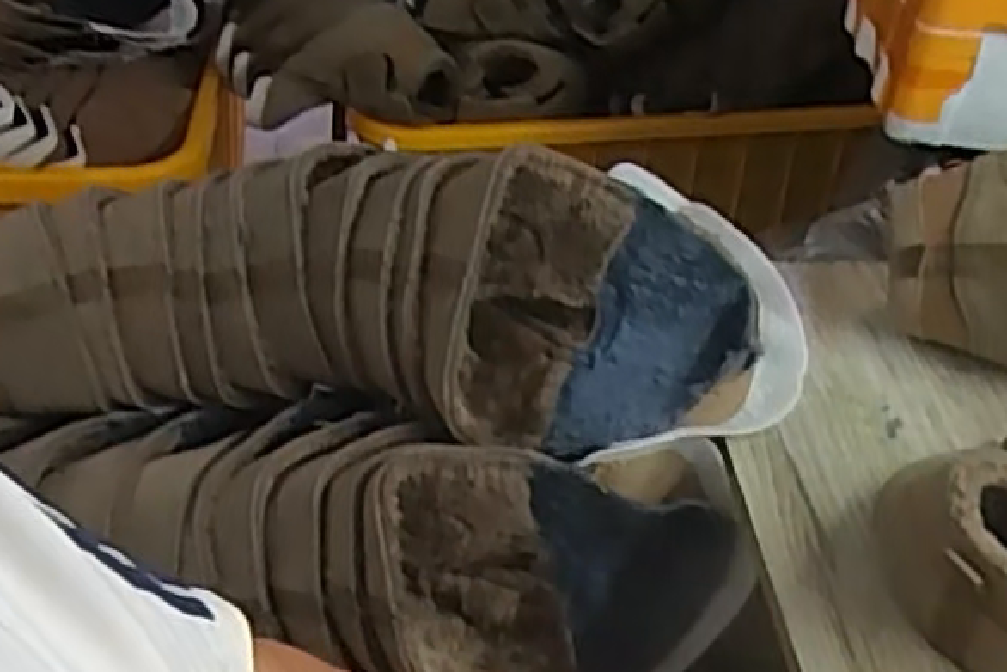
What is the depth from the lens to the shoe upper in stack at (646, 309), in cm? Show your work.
Opposite edges: (455, 363), (807, 363)
True size across the view: about 21.8 cm
Size in the image = 807 - 455 = 352 px
Focal length: about 1150 px
Distance from the camera = focal length * true size / size in the image = 1150 * 21.8 / 352 = 71.2 cm
